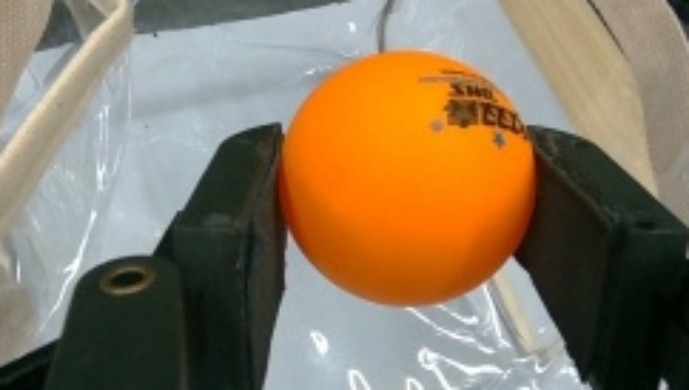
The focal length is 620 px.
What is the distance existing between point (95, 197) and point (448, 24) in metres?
0.260

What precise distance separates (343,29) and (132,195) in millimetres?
173

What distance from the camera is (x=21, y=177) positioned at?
0.401ft

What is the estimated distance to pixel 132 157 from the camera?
348 millimetres

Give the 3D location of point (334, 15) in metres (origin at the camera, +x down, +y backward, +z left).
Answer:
(-0.122, -0.410, 0.007)

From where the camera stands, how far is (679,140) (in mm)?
210

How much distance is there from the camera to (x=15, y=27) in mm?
198

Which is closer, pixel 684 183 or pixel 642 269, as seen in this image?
pixel 642 269

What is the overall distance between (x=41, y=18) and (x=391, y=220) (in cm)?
18.7

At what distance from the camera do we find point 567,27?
18.28 inches

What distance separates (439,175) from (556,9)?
17.86 inches

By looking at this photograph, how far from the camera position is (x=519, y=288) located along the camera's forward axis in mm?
348

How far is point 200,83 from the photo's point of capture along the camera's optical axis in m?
0.373

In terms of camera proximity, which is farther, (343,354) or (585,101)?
(585,101)

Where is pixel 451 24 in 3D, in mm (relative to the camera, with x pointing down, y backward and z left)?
(-122, -431, -76)

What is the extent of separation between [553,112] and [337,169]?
37.4cm

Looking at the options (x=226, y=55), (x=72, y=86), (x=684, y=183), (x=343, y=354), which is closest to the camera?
(x=72, y=86)

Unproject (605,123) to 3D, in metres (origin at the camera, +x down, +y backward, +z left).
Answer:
(-0.050, -0.428, -0.183)

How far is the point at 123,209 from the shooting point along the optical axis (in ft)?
1.096

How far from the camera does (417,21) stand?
1.400ft

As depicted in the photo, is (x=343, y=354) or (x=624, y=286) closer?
(x=624, y=286)

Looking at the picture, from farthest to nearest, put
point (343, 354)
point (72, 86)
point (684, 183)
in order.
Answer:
point (343, 354), point (684, 183), point (72, 86)

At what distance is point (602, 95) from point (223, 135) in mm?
271
